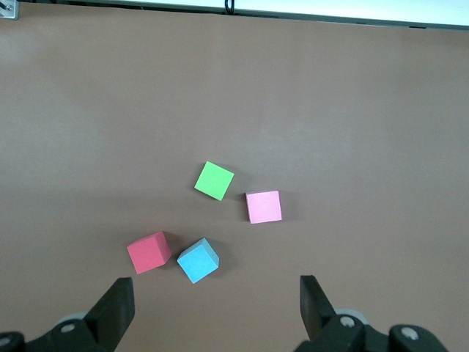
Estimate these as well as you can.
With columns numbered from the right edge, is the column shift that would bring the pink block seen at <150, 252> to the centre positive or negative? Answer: negative
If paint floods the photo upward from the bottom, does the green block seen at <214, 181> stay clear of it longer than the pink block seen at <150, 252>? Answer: yes
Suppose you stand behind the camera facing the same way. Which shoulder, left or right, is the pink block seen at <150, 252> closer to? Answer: left
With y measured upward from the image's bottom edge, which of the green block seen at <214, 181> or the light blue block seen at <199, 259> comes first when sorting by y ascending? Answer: the light blue block
